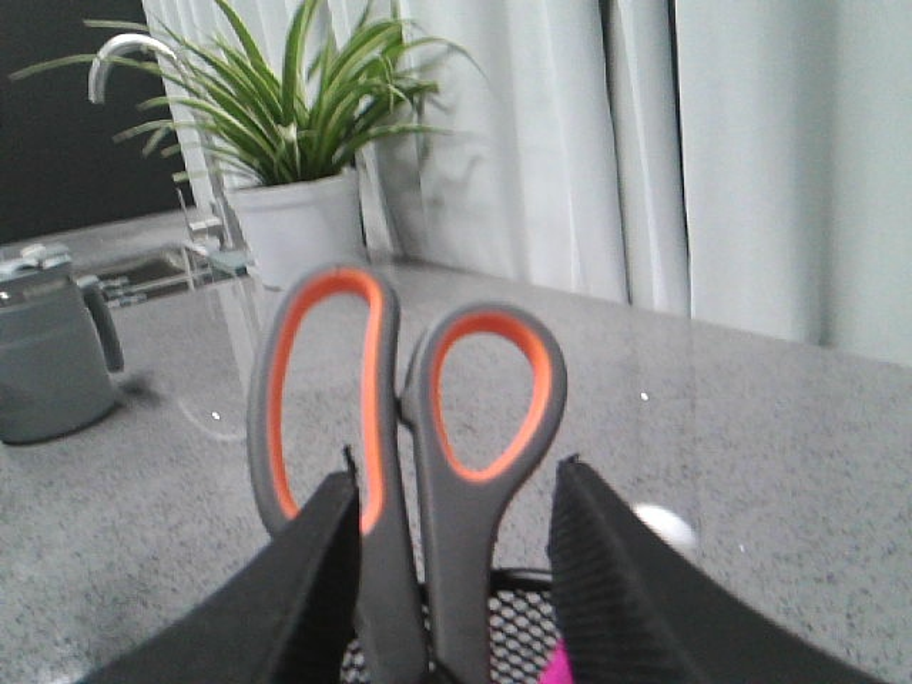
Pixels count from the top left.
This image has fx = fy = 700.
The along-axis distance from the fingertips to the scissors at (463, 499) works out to 1 in.
